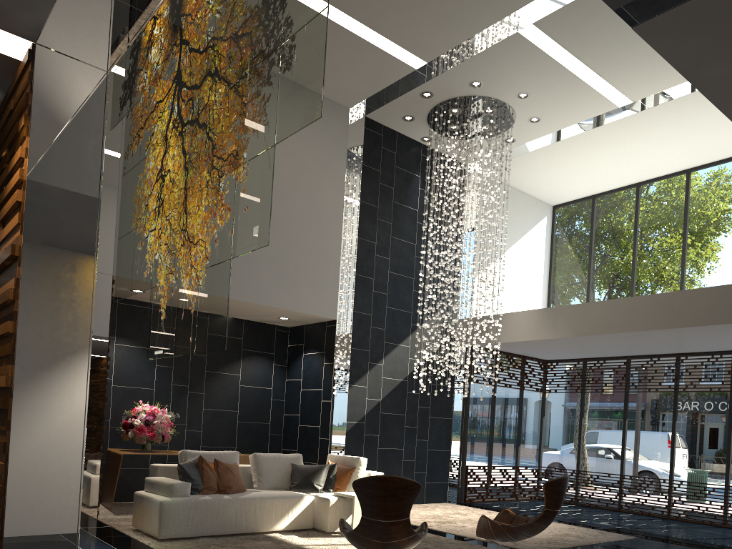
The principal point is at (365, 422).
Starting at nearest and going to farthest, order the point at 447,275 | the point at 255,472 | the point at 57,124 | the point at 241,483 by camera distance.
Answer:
the point at 57,124 → the point at 241,483 → the point at 255,472 → the point at 447,275

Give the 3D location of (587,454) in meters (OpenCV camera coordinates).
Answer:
(4.17, 0.60, 11.63)

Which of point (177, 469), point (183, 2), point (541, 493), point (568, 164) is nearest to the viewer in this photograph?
point (183, 2)

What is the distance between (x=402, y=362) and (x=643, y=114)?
4.94 m

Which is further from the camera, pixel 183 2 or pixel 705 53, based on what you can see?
pixel 183 2

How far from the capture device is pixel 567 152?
33.2 ft

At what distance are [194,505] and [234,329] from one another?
13.2 feet

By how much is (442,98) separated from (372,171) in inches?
56.5

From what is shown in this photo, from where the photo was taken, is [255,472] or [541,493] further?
[541,493]

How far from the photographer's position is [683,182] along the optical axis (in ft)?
34.5

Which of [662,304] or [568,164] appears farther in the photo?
[568,164]

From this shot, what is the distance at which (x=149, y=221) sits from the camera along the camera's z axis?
4.96 m

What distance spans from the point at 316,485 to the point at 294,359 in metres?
3.22

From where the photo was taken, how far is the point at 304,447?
9585 mm

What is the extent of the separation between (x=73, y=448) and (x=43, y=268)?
2.64 feet

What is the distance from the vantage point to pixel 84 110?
2.79 metres

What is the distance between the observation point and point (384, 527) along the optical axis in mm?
4176

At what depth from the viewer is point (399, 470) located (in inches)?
394

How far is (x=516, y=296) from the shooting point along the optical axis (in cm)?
1181

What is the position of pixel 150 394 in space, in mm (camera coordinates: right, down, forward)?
(-3035, -389, 8679)

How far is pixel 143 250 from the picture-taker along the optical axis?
5028mm

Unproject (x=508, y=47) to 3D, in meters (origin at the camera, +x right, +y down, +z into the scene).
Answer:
(1.73, -4.55, 7.47)

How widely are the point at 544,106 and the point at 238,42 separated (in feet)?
20.5
